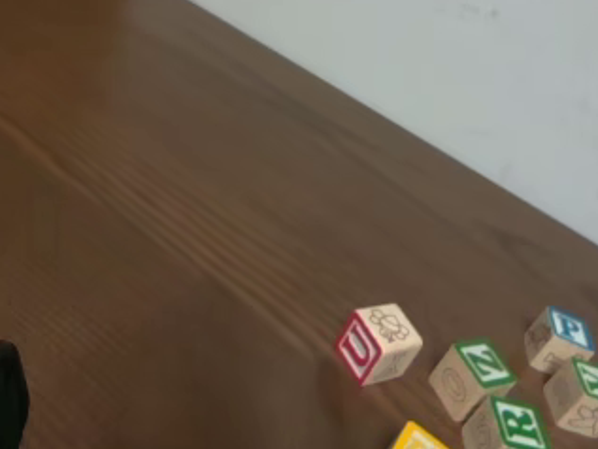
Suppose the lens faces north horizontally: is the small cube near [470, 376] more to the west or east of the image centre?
east
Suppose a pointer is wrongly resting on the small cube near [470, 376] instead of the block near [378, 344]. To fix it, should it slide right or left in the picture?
left
